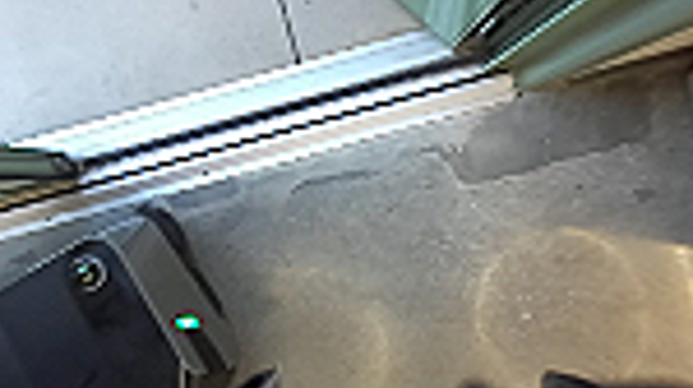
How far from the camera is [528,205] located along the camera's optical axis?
89.2 cm

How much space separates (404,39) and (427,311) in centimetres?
58.9

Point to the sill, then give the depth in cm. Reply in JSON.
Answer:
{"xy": [261, 94], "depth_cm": 89.1}

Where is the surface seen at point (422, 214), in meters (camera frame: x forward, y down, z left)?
(0.909, 0.046, -0.166)

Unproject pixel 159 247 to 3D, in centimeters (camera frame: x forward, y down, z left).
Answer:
(77.5, 9.8, 34.4)

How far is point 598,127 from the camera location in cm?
87.7

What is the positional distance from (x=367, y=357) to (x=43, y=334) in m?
0.604

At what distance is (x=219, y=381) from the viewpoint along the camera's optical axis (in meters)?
0.694

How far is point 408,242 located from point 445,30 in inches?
17.62

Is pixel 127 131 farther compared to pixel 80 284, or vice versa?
pixel 127 131

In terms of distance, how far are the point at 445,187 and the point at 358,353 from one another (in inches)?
16.44

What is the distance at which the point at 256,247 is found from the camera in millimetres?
937

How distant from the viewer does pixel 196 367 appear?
2.112 feet

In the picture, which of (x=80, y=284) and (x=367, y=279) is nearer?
(x=80, y=284)

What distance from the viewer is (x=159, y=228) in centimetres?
83.1

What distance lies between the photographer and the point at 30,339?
68.7cm

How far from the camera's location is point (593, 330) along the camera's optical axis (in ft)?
2.942
